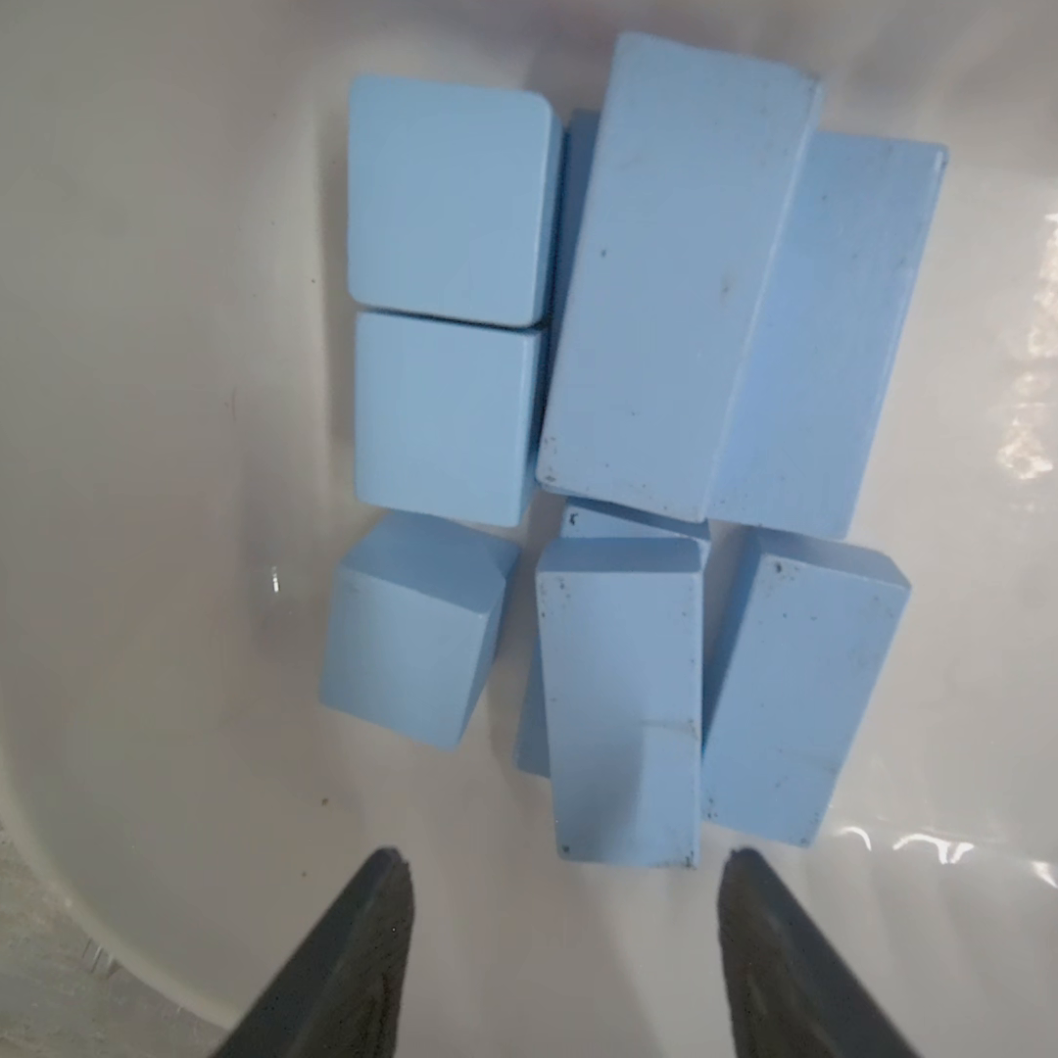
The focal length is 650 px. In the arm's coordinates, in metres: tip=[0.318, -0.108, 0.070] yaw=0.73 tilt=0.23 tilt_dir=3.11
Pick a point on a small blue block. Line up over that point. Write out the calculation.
Small blue block: at (421, 582)
Going straight down, the gripper lands at: (594, 736)
Gap right in the image: about -0.031 m
Gap up in the image: about 0.029 m
Image right, in the arm's axes = (cos(yaw), sin(yaw)) = (cos(0.73), sin(0.73)) = (0.745, 0.667)
Image up, in the arm's axes = (-sin(yaw), cos(yaw)) = (-0.667, 0.745)
Move = gap right * image right + gap up * image up = -0.031 * (0.745, 0.667) + 0.029 * (-0.667, 0.745) = (-0.042, 0.001) m
New position = tip + move = (0.318, -0.108) + (-0.042, 0.001) = (0.276, -0.107) m
Distance to move = sqrt((-0.042)^2 + 0.001^2) = 0.042 m
Lined up to begin with (within 0.02 m)? 0.042 >= 0.02, so no
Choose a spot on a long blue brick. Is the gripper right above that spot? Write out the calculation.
Long blue brick: at (708, 120)
Going straight down, the gripper lands at: (594, 736)
Gap right in the image: about 0.015 m
Gap up in the image: about 0.096 m
Image right, in the arm's axes = (cos(yaw), sin(yaw)) = (cos(0.73), sin(0.73)) = (0.745, 0.667)
Image up, in the arm's axes = (-sin(yaw), cos(yaw)) = (-0.667, 0.745)
Move = gap right * image right + gap up * image up = 0.015 * (0.745, 0.667) + 0.096 * (-0.667, 0.745) = (-0.053, 0.082) m
New position = tip + move = (0.318, -0.108) + (-0.053, 0.082) = (0.265, -0.026) m
Distance to move = sqrt((-0.053)^2 + 0.082^2) = 0.098 m
Lined up (within 0.02 m)? 0.098 >= 0.02, so no
